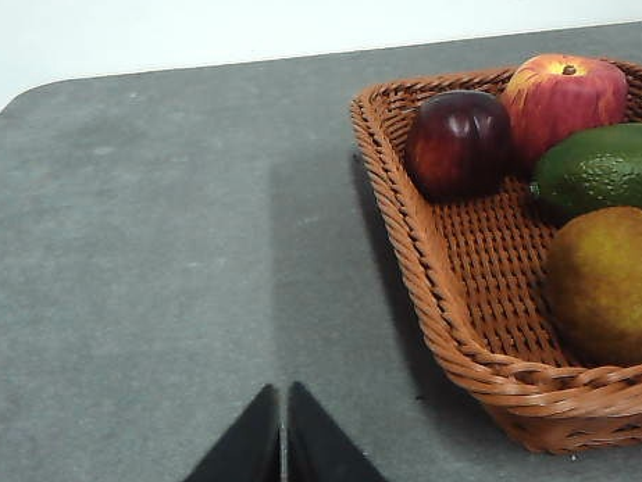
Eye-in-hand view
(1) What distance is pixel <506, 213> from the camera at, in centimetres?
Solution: 37.8
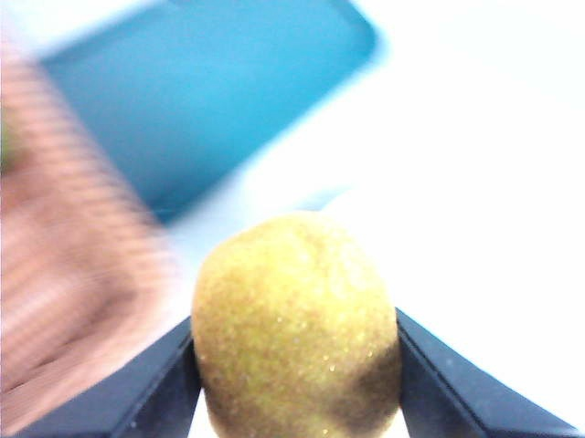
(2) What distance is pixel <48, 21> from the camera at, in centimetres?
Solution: 32.2
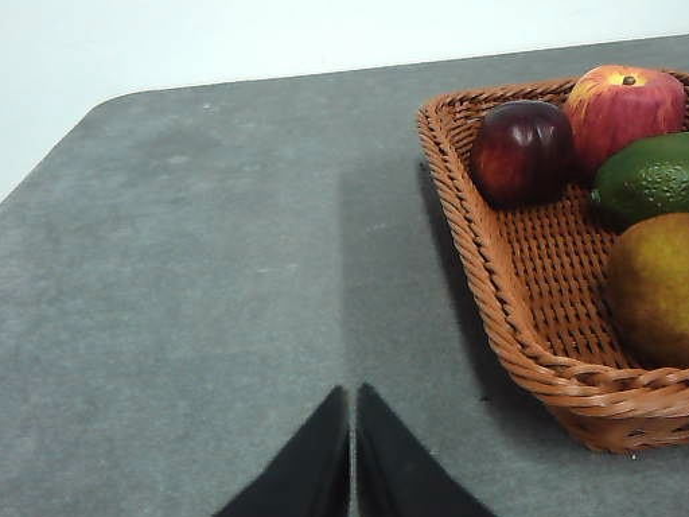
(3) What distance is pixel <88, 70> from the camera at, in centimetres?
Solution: 69.5
